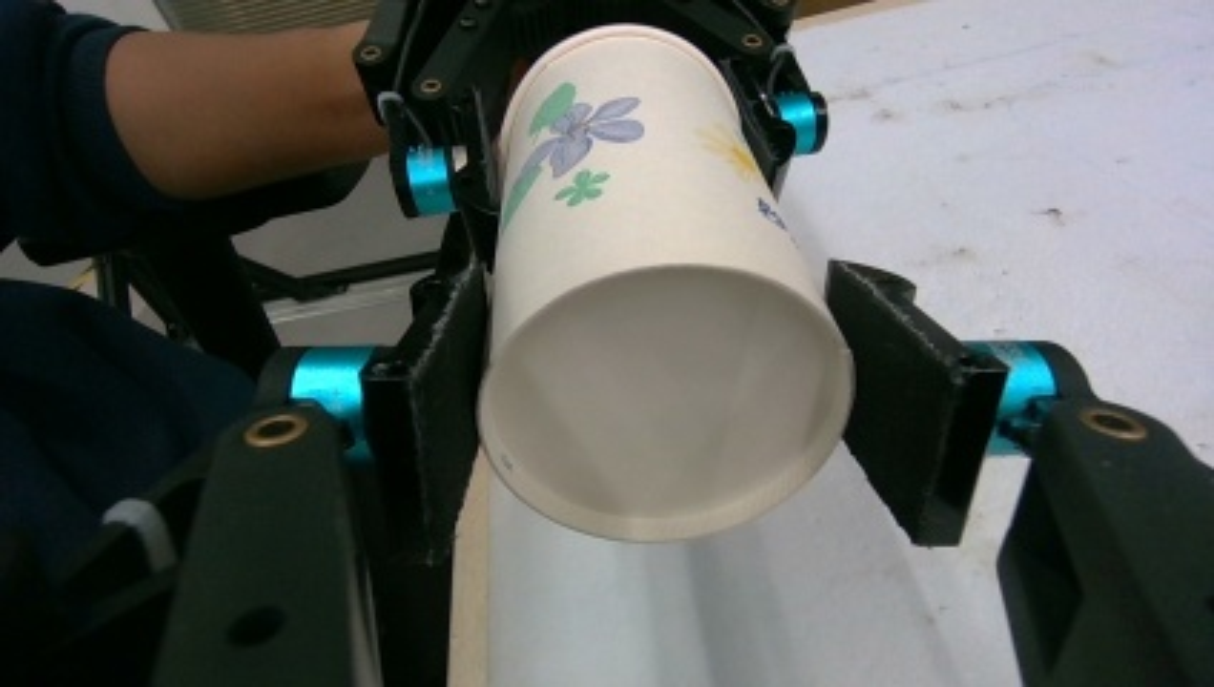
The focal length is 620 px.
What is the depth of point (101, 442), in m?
0.274
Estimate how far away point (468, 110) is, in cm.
14.4
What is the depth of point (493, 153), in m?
0.146
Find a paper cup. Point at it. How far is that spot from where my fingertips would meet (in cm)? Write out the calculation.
Where the fingertips would meet: at (656, 379), depth ≈ 11.2 cm
Paper cup: at (668, 390), depth ≈ 8.1 cm
Forward = object depth − fingertip depth = 8.1 − 11.2 = -3.1 cm
Right of the fingertips ≈ -0.1 cm
Down from the fingertips ≈ 0.0 cm
Total distance = √(forward² + right² + down²) = √((-3.1)² + (-0.1)² + 0.0²) = 3.1 cm
